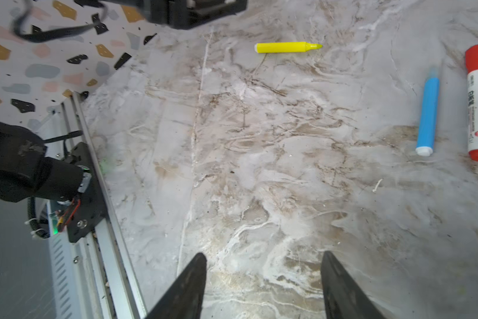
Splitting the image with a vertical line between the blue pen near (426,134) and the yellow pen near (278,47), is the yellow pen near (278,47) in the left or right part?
Left.
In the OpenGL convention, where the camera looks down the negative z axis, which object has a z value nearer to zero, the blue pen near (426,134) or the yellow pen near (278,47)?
The blue pen.
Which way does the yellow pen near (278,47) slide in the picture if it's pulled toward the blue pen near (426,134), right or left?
Right.
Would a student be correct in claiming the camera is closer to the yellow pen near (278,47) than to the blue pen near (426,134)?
No.
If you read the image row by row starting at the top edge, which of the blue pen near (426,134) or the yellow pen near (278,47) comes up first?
The yellow pen.
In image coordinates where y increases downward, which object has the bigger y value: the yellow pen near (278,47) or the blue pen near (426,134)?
The blue pen.
